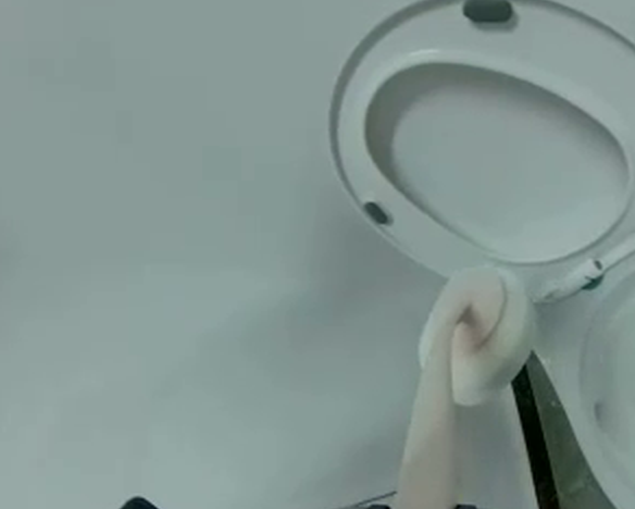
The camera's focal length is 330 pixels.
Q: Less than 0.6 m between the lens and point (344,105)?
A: yes
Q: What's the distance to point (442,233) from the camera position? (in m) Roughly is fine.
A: It's roughly 0.42 m from the lens.
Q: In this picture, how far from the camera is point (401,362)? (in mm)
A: 907 mm, roughly.
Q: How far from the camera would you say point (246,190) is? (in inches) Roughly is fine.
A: 32 in or so.
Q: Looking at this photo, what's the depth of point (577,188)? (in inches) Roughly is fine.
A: It's 13 in away.
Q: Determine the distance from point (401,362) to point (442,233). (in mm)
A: I get 597 mm.
